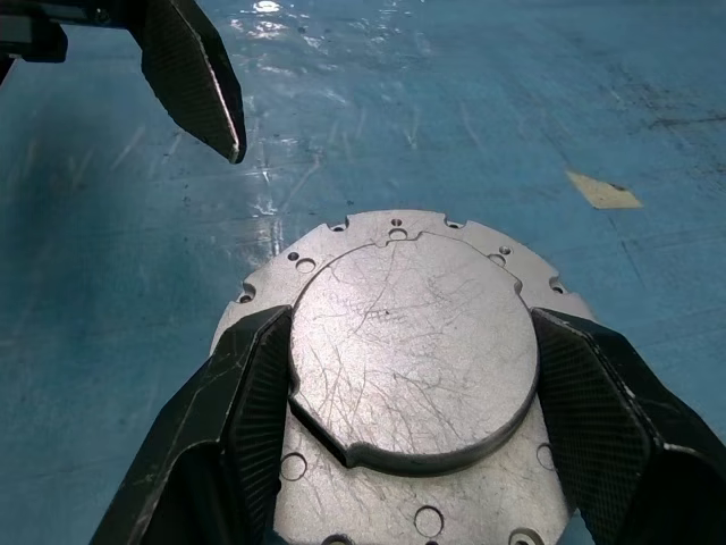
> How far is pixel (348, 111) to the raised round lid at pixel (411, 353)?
about 17.5 cm
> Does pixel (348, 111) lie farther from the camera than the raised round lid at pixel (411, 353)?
yes
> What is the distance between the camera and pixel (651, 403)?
about 6.6 cm
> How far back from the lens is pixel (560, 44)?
about 30.4 cm
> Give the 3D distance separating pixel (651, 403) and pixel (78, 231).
about 19.1 cm
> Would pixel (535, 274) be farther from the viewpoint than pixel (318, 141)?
no
